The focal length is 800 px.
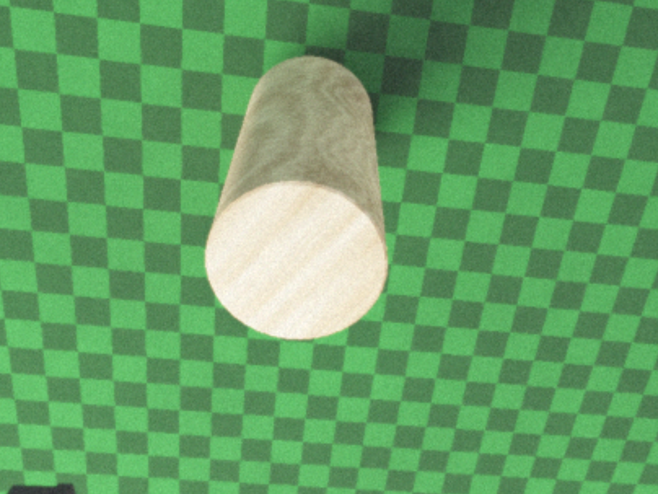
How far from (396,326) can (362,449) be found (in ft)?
0.18

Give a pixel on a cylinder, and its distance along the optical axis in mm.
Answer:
[302, 206], 148 mm

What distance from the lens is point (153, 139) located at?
0.23 meters

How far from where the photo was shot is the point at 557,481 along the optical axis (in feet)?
0.97

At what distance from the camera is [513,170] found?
235 millimetres

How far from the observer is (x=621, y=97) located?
0.22m

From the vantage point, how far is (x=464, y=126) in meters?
0.23

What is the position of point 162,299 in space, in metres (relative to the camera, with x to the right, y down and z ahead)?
(-0.052, 0.017, 0.258)

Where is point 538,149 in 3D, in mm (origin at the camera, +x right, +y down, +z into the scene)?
(61, -29, 232)

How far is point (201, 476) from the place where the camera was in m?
0.29

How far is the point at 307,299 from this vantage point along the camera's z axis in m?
0.16

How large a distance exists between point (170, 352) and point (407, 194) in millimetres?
95

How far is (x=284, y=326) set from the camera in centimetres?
16.0

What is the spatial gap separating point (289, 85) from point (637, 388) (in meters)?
0.17
